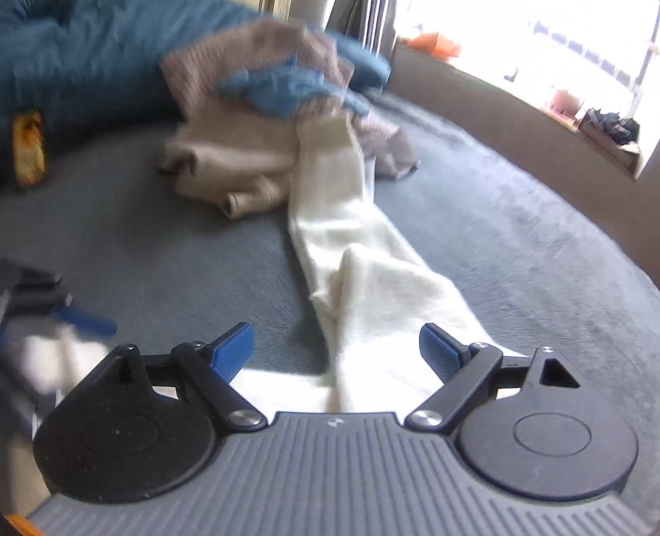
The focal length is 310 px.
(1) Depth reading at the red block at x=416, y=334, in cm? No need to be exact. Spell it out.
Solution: No red block visible
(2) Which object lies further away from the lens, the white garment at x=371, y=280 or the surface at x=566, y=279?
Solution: The surface at x=566, y=279
